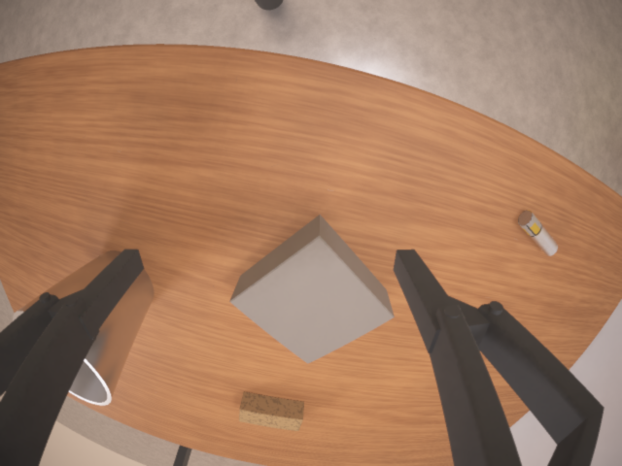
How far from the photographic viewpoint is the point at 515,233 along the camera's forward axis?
0.192 metres

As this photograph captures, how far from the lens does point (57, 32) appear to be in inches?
27.19

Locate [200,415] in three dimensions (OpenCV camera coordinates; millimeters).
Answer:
(-150, 248, 325)

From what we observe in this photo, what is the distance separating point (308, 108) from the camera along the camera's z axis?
0.163 metres

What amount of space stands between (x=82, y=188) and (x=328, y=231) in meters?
0.203

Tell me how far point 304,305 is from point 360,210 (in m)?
0.072

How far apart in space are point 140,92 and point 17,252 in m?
0.273

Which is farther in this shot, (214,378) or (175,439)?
(175,439)

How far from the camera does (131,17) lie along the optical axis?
710mm

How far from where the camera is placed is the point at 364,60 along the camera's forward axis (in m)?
0.792

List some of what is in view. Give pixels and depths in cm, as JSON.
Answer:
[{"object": "battery", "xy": [537, 232], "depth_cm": 17.6}, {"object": "box", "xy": [313, 293], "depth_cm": 18.0}]

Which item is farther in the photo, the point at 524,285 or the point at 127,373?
the point at 127,373

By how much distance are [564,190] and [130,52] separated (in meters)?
0.340

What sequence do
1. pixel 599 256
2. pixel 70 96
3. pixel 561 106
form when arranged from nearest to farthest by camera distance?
pixel 70 96
pixel 599 256
pixel 561 106

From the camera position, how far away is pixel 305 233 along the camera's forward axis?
0.182m

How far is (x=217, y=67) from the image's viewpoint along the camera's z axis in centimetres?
15.2

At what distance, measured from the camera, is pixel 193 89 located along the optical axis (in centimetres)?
15.8

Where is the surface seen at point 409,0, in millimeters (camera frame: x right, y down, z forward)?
(314, -740, 687)
